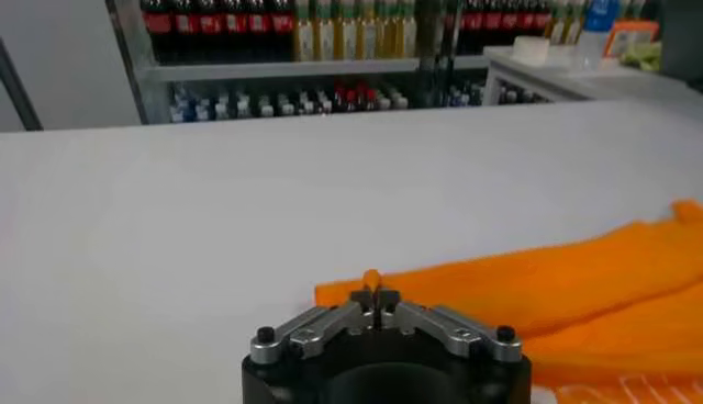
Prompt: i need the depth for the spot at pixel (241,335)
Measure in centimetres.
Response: Roughly 23.8 centimetres.

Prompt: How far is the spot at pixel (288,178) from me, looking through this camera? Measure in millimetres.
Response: Roughly 411 millimetres.

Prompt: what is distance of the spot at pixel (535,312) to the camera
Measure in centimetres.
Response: Roughly 25.5 centimetres.

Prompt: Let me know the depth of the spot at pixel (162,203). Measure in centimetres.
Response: Roughly 36.3 centimetres.

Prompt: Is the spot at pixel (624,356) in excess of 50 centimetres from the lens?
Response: No.

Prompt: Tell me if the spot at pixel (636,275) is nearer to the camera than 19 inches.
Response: Yes.

